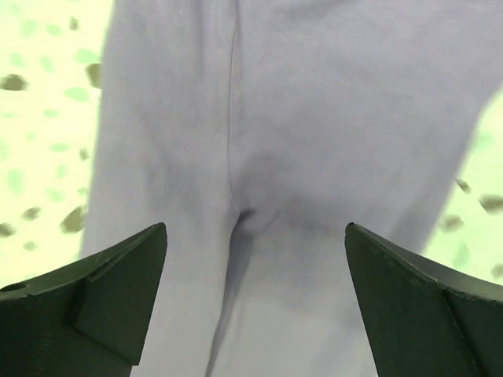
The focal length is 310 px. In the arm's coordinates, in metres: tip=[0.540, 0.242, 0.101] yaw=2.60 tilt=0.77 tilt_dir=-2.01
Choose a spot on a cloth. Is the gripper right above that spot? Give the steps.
Cloth: at (266, 125)
Going straight down, the gripper lands at: (265, 207)
Offset right in the picture ~ 0.000 m
Offset up in the picture ~ 0.057 m
Picture right, in the arm's axes = (cos(yaw), sin(yaw)) = (cos(2.60), sin(2.60)) = (-0.857, 0.516)
Picture up, in the arm's axes = (-sin(yaw), cos(yaw)) = (-0.516, -0.857)
Move = offset right * picture right + offset up * picture up = 0.000 * (-0.857, 0.516) + 0.057 * (-0.516, -0.857) = (-0.029, -0.049) m
New position = tip + move = (0.540, 0.242) + (-0.029, -0.049) = (0.511, 0.193) m
Length of the move = sqrt((-0.029)**2 + (-0.049)**2) = 0.057 m
Lined up (within 0.02 m)? 0.057 >= 0.02, so no
